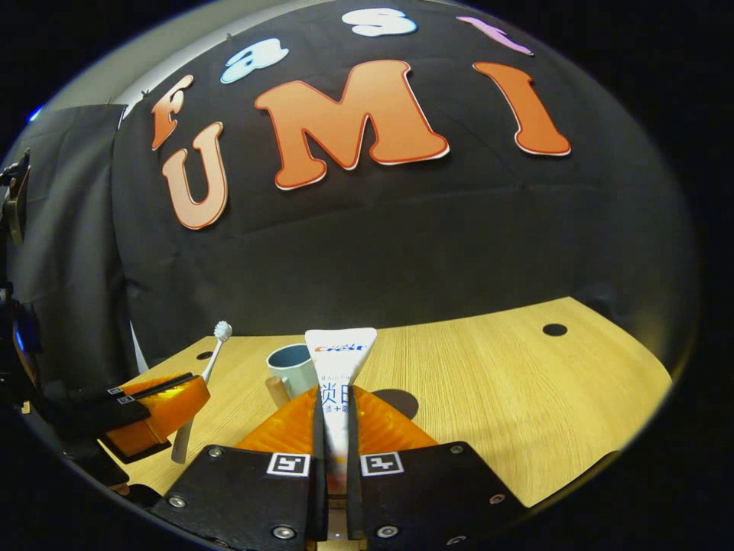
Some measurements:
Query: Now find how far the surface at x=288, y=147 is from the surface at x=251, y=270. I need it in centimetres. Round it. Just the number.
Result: 35
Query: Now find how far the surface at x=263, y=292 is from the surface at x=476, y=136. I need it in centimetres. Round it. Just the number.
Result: 64
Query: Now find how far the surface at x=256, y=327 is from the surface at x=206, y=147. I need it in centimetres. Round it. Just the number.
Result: 59
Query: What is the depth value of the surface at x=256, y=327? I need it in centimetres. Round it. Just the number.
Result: 63
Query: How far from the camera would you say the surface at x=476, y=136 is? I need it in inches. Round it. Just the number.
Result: 15
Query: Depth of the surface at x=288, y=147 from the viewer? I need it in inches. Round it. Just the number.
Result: 17
